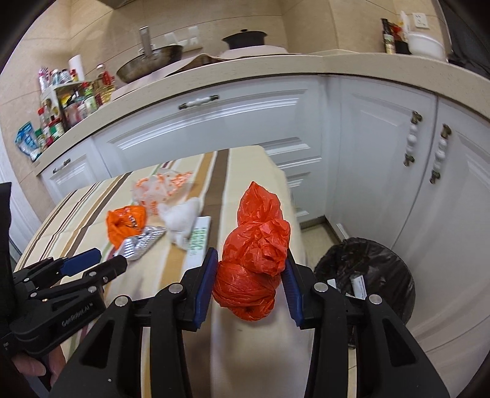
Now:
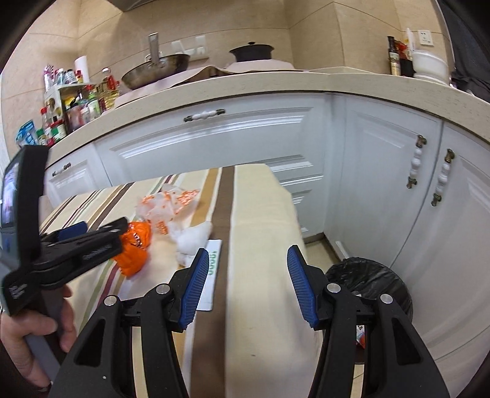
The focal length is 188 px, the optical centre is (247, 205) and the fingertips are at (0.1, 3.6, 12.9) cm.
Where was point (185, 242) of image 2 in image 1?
[174, 219]
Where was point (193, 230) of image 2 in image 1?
[182, 207]
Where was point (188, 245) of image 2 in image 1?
[176, 222]
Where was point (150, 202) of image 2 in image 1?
[144, 184]
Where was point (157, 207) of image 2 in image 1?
[151, 189]
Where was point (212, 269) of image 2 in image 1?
[201, 245]
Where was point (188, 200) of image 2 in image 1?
[182, 182]
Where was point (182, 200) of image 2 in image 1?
[176, 182]
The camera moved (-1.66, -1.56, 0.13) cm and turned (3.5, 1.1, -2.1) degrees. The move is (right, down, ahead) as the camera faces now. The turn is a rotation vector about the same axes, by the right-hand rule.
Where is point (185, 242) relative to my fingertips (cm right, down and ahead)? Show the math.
In image 1: (174, 219)
Lens distortion: small
Corrected for the turn = (174, 219) rotated by (-3.5, -1.1, 2.1) degrees = (169, 228)
Parallax in x = 169 - 185 = -16 px
Pixels from centre = 169 - 247 = -78 px
Depth = (focal length * move right - pixels from centre * move ahead) / parallax = (188 * (-1.66) - (-78) * 0.13) / (-16) = (-312.08 - (-10.14)) / (-16) = -301.94 / (-16) = 18.9 cm
Right of the camera: about -6.6 cm
Down from the camera: about 3.9 cm
Offset = (right, down, depth) - fingertips = (-6.6, 3.9, 18.9) - (0.1, 3.6, 12.9) = (-6.7, 0.3, 6.0) cm
Would the fingertips close on that exact spot? no
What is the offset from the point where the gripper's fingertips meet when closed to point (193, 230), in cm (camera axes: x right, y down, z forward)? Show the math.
In image 1: (182, 207)
Lens distortion: small
Corrected for the turn = (182, 207) rotated by (-3.5, -1.1, 2.1) degrees = (178, 216)
Parallax in x = 178 - 193 = -15 px
Pixels from centre = 178 - 247 = -69 px
Depth = (focal length * move right - pixels from centre * move ahead) / parallax = (188 * (-1.66) - (-69) * 0.13) / (-15) = (-312.08 - (-8.97)) / (-15) = -303.11 / (-15) = 20.2 cm
Right of the camera: about -6.0 cm
Down from the camera: about 2.7 cm
Offset = (right, down, depth) - fingertips = (-6.0, 2.7, 20.2) - (0.1, 3.6, 12.9) = (-6.1, -0.9, 7.3) cm
Would the fingertips close on that exact spot? no
